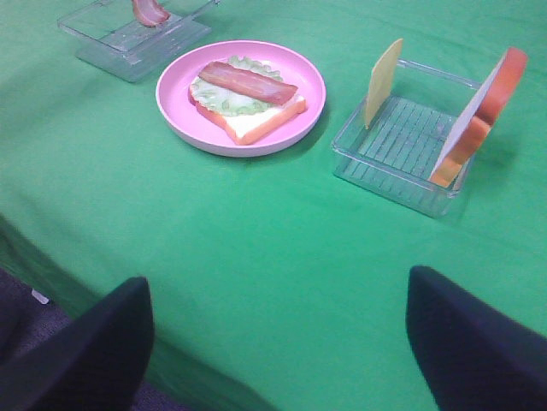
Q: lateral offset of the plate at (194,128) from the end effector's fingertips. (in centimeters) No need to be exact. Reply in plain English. With respect to the gripper tips, the lateral displacement of the plate at (194,128) is 9cm left.
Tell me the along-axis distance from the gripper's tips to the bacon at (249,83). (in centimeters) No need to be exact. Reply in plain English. The along-axis distance from the fingertips to the bacon at (249,83) works out to 43cm.
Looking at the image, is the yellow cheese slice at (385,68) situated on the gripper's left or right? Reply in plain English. For alignment with the yellow cheese slice at (385,68), the direction of travel is right.
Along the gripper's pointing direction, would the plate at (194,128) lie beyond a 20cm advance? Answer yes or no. yes
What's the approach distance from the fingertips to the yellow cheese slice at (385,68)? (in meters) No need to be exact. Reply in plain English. The fingertips would draw even with the yellow cheese slice at (385,68) after a forward move of 0.42m.
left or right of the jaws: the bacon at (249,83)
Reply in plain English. Measured against the claw, the bacon at (249,83) lies left.
